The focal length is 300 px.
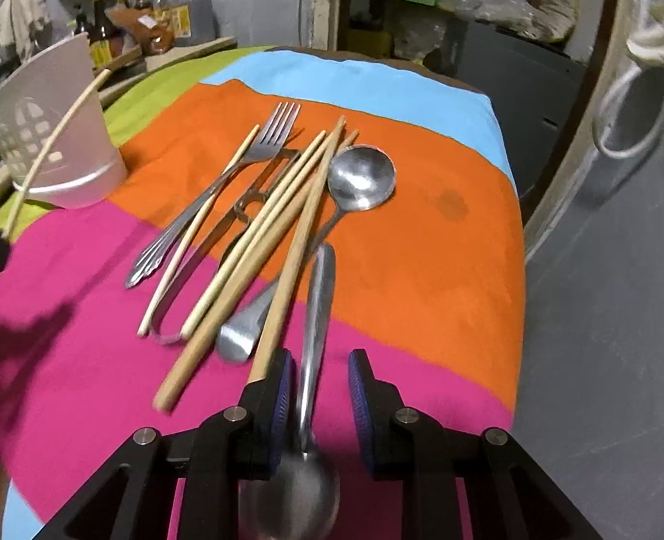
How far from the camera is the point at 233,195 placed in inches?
7.06

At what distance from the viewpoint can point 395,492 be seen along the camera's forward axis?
0.088 metres

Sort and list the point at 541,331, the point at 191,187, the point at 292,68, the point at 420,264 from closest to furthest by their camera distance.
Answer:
the point at 420,264
the point at 191,187
the point at 292,68
the point at 541,331

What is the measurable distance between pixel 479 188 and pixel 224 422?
8.48 inches

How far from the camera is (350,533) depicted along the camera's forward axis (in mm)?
77

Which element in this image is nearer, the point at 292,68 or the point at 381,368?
the point at 381,368

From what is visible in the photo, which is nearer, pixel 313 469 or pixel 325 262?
pixel 313 469

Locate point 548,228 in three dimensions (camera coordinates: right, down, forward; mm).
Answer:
(656, -131, 729)

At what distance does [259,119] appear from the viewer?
23.8 cm

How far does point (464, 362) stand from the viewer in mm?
121

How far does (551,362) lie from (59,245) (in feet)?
3.240

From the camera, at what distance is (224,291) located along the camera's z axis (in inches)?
5.02

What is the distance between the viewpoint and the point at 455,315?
0.136 m

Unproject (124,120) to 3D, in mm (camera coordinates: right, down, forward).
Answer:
(-236, -176, 252)

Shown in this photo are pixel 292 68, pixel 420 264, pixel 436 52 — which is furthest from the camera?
pixel 436 52

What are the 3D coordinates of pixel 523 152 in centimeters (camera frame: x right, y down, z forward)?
(73.8, -45.4, 91.4)

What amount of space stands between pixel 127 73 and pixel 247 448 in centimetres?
67.2

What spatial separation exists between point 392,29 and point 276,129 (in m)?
1.810

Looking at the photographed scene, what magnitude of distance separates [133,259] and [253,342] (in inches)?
3.71

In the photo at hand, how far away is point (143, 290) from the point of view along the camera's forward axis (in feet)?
0.446

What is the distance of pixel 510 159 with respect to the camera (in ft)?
3.141

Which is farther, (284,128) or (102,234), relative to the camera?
(284,128)

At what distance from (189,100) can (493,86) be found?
97.8cm
